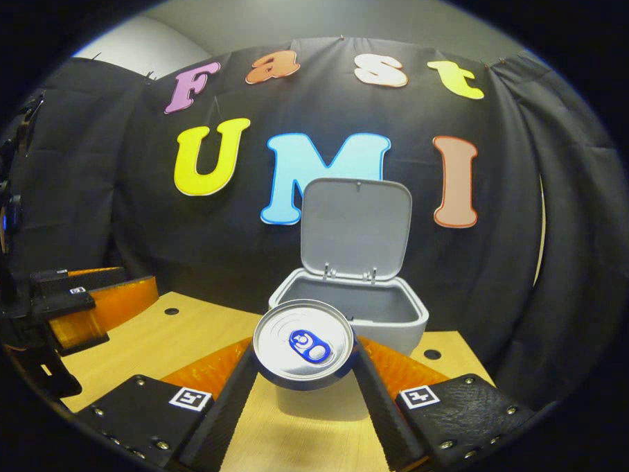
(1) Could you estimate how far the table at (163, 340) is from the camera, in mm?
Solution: 447 millimetres
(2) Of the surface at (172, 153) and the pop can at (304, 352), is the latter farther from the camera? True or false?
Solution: false
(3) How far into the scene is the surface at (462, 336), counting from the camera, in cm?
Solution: 57.6 centimetres
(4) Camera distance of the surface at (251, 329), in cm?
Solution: 60.0 centimetres
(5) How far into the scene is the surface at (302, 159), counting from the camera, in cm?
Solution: 57.7 centimetres
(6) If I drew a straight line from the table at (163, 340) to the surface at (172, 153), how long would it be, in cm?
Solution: 74.3 centimetres
